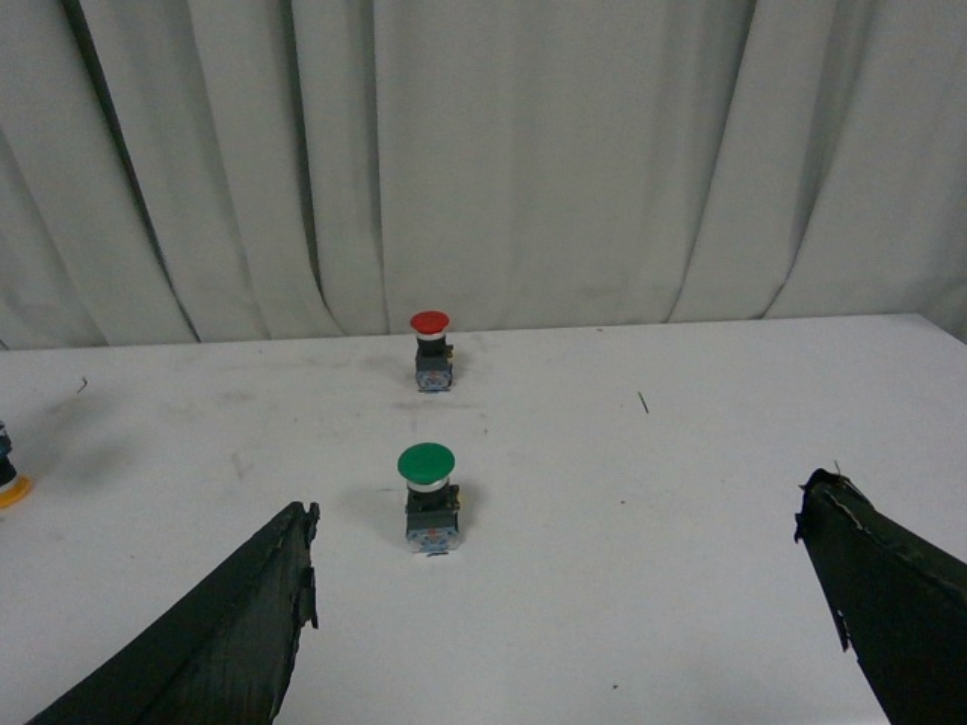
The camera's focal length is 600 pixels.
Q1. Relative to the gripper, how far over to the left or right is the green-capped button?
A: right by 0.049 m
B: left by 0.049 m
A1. B: left by 0.049 m

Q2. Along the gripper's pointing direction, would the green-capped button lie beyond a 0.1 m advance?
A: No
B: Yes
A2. B: Yes

